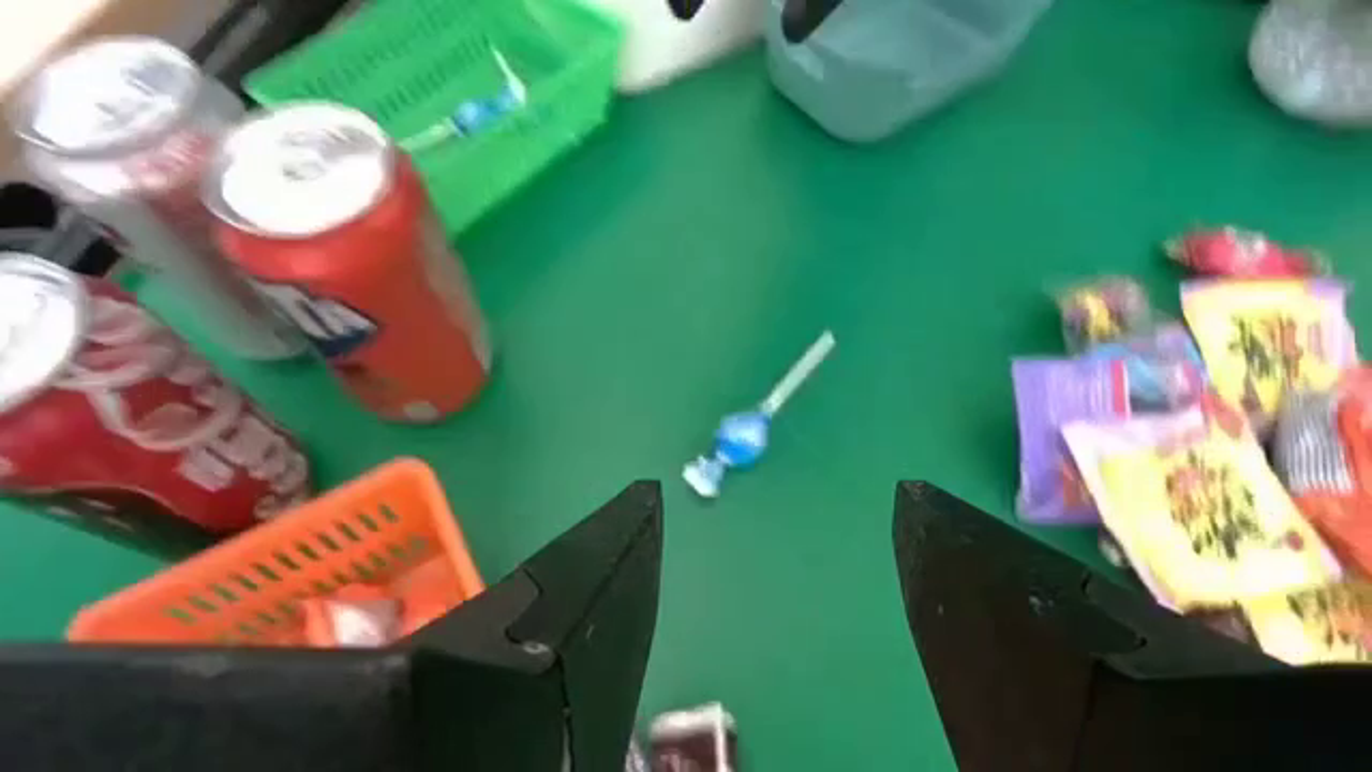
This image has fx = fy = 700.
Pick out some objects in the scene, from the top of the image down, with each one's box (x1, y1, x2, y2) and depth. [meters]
- green plastic basket: [244, 0, 624, 236]; 0.379 m
- translucent plastic container: [765, 0, 1050, 142]; 0.342 m
- silver soda can: [11, 36, 304, 360]; 0.220 m
- red soda can: [206, 103, 491, 422]; 0.205 m
- red wrapped candy: [1164, 225, 1325, 279]; 0.330 m
- red soda can: [0, 253, 309, 551]; 0.190 m
- yellow snack packet: [1181, 279, 1357, 427]; 0.313 m
- blue lollipop: [682, 330, 836, 498]; 0.286 m
- purple snack packet: [1012, 358, 1130, 525]; 0.283 m
- yellow snack packet: [1063, 407, 1340, 611]; 0.259 m
- orange plastic basket: [66, 459, 484, 645]; 0.247 m
- yellow snack packet: [1239, 579, 1372, 665]; 0.253 m

